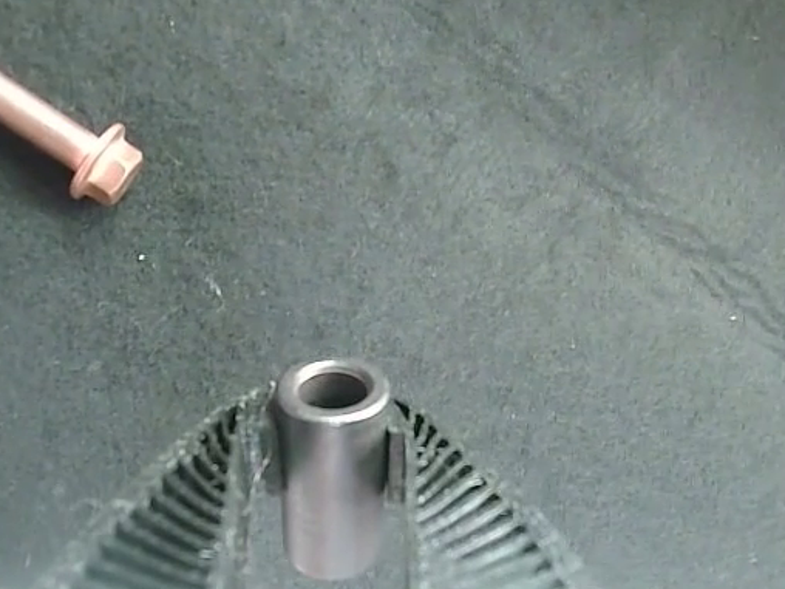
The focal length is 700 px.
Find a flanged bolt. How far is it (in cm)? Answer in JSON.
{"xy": [5, 105], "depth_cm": 16.6}
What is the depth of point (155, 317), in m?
0.186
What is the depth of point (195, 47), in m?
0.190
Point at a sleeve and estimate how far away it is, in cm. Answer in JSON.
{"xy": [329, 475], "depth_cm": 11.8}
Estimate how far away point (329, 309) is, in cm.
20.5
